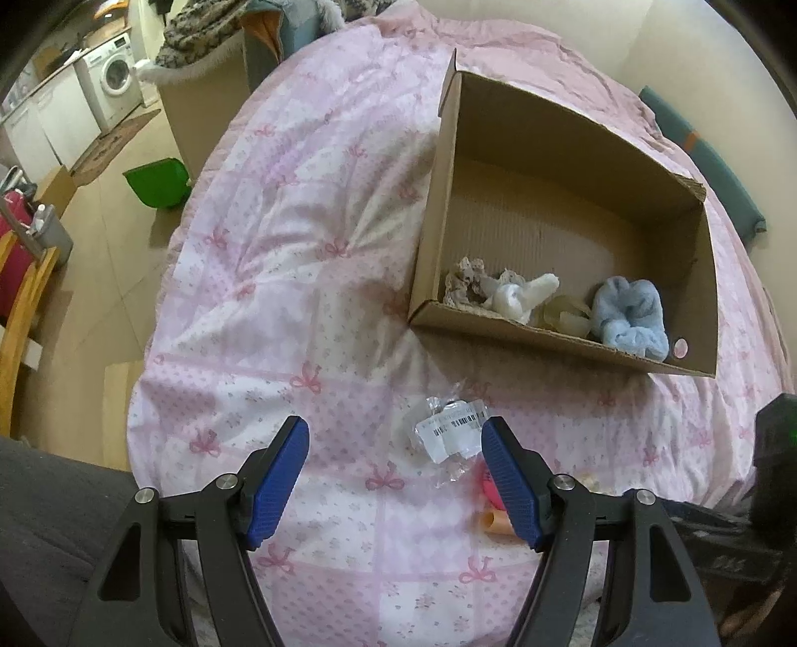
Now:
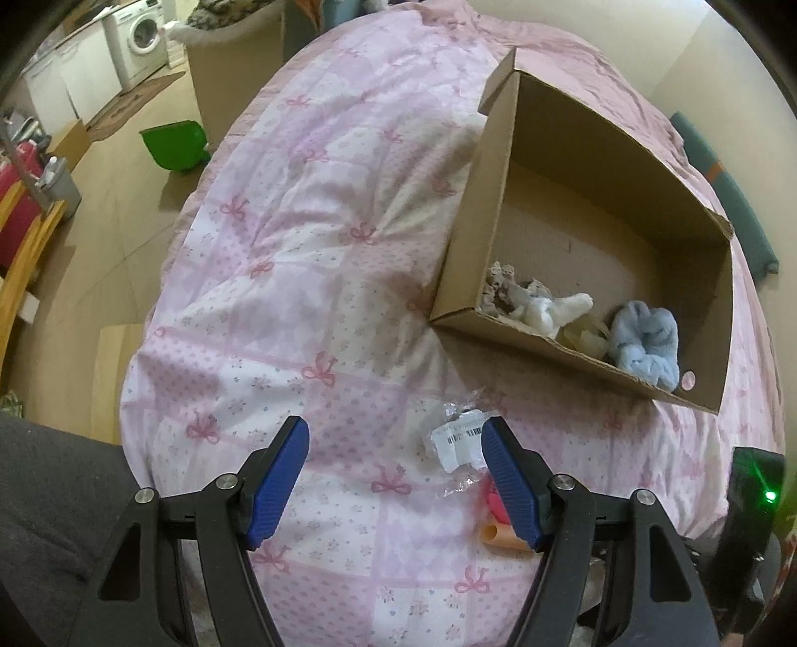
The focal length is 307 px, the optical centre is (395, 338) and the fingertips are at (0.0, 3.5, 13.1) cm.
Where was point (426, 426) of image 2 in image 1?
[411, 421]
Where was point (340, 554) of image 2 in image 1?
[342, 551]
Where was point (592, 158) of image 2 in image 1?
[551, 144]
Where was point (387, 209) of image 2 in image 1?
[358, 222]
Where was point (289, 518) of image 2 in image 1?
[290, 520]
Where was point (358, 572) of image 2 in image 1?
[361, 568]
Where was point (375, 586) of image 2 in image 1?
[378, 581]
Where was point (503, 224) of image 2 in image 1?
[472, 221]
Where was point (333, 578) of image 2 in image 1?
[337, 576]
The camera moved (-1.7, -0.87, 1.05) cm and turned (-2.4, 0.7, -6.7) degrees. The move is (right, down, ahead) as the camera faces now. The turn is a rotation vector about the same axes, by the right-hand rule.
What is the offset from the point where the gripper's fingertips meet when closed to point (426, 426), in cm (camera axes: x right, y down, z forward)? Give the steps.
Same point in image 1: (411, 421)
Lens distortion: small
With the camera's turn undone = (411, 421) rotated by (2.4, -0.7, 6.7) degrees = (398, 408)
Parallax in x = 398 - 426 = -28 px
Pixels from centre = 398 - 395 = 3 px
Depth = (focal length · move right - pixels from centre · move ahead) / parallax = (307 · (-1.7) - 3 · 1.05) / (-28) = (-521.9 - 3.15) / (-28) = -525.05 / (-28) = 18.8 cm
Right of the camera ≈ 2.0 cm
Down from the camera ≈ 5.6 cm
From the fingertips = (right, down, depth) - fingertips = (2.0, 5.6, 18.8) - (0.0, 3.5, 13.1) = (2.0, 2.1, 5.7) cm
Between the fingers? no
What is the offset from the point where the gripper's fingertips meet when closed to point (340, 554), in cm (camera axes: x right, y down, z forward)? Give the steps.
Same point in image 1: (342, 551)
Lens distortion: too large to triangulate
Estimated depth ≈ 14.7 cm
Right of the camera ≈ -3.2 cm
Down from the camera ≈ 12.7 cm
From the fingertips = (right, down, depth) - fingertips = (-3.2, 12.7, 14.7) - (0.0, 3.5, 13.1) = (-3.2, 9.2, 1.6) cm
Between the fingers? no
